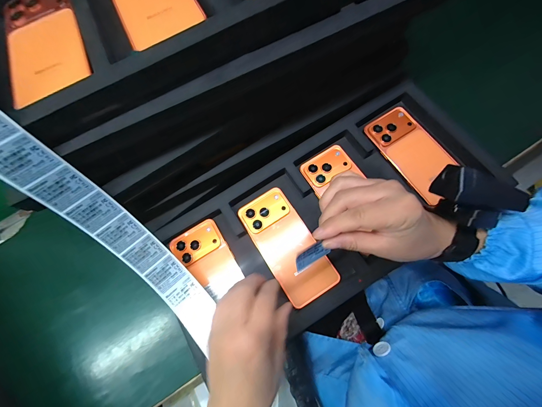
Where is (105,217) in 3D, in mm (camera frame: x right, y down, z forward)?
(-186, 16, 261)

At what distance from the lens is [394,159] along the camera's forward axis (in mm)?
350

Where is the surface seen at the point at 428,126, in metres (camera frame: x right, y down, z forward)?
(0.249, -0.122, 0.367)

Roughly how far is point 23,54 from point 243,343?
346 mm

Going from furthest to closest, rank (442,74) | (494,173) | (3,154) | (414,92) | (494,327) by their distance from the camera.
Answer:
(442,74) → (414,92) → (494,173) → (494,327) → (3,154)

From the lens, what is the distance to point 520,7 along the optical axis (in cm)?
49.5

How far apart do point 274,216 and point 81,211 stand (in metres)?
0.229

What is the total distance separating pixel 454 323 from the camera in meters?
0.246

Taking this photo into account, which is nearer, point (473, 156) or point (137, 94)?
point (137, 94)

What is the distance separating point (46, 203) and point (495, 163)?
53.9 cm

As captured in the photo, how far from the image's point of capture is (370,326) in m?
0.390

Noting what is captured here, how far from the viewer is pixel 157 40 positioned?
21.3 cm

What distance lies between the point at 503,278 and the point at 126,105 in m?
0.384

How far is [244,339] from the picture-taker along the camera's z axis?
0.630 ft

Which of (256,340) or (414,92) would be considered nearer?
(256,340)

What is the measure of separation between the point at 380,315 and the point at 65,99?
0.500 meters

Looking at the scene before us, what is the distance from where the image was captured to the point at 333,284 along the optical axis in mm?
311

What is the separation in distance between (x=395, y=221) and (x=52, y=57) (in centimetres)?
34.5

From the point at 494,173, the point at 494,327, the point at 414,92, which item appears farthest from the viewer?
the point at 414,92

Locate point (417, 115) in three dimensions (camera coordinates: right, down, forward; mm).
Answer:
(236, -141, 374)

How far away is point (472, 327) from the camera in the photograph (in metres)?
0.232

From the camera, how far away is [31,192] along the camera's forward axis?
0.214 m

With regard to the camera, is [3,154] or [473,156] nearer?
[3,154]
